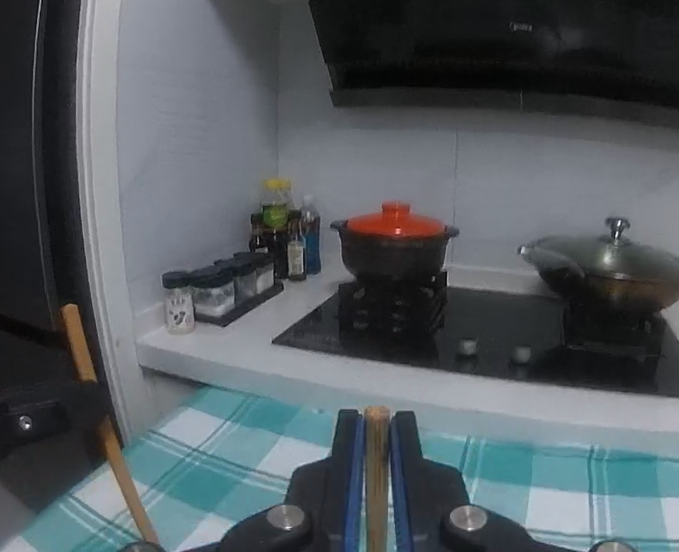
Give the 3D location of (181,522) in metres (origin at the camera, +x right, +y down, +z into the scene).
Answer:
(-0.187, 0.280, 0.475)

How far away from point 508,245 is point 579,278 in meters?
0.426

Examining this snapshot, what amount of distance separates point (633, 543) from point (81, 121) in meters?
0.971

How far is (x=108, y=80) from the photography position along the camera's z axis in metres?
0.687

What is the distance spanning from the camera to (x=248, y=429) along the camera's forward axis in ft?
2.169

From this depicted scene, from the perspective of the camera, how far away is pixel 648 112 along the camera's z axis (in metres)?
0.821

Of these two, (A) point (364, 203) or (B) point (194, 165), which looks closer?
(B) point (194, 165)

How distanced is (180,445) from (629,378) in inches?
27.23

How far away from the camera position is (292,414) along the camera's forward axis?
0.694 meters

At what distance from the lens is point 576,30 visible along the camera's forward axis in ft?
2.503

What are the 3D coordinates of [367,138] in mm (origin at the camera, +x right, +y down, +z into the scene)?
(67, -348, 1168)

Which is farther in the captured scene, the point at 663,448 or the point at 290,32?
the point at 290,32

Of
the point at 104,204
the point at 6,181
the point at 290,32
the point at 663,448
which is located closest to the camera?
the point at 663,448

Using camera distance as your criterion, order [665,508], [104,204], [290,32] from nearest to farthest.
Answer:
[665,508] → [104,204] → [290,32]

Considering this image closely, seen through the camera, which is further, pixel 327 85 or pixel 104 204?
pixel 327 85

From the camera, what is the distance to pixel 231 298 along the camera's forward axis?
3.100 ft

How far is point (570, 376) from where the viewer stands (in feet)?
2.180

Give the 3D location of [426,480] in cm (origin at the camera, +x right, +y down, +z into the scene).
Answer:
(1.7, 4.2, 9.0)

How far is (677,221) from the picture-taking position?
35.92 inches

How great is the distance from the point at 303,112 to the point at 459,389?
0.859 meters

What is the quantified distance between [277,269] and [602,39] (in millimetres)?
897

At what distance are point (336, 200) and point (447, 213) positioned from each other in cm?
29.4

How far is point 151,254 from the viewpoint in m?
0.855
